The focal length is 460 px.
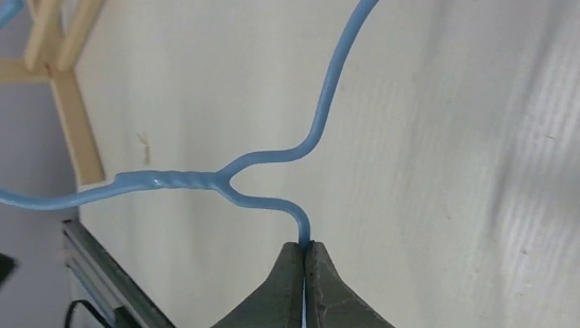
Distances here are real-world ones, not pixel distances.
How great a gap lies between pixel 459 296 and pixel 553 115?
0.286 feet

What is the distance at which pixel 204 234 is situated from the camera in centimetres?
36.6

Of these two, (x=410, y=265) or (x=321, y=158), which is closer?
(x=410, y=265)

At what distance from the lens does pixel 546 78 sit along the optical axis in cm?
15.9

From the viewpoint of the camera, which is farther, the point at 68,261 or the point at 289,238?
the point at 68,261

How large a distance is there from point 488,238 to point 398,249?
47 millimetres

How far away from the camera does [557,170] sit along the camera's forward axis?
0.525 feet

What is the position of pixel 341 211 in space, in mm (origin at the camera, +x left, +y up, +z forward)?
(-28, -26, 245)

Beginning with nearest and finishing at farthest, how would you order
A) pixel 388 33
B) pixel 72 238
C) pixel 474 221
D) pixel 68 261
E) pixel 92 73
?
1. pixel 474 221
2. pixel 388 33
3. pixel 92 73
4. pixel 72 238
5. pixel 68 261

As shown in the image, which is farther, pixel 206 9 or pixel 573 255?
pixel 206 9

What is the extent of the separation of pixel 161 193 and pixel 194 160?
2.87 inches

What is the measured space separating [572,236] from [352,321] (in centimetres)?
12.0

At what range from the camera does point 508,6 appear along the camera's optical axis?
6.57 inches

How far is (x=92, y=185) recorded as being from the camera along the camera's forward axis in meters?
0.561

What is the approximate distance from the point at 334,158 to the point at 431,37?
3.17 inches

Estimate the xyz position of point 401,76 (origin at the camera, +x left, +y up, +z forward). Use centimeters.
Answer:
(-5.0, 3.9, 20.6)

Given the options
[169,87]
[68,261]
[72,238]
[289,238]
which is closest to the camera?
[289,238]

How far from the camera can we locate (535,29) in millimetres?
161

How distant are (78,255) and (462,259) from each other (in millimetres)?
591

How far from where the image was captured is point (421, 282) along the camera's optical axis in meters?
0.212

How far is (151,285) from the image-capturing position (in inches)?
18.40

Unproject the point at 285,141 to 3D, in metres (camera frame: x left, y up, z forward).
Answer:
(0.002, 0.013, 0.273)

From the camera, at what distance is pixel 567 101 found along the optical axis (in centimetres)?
15.5
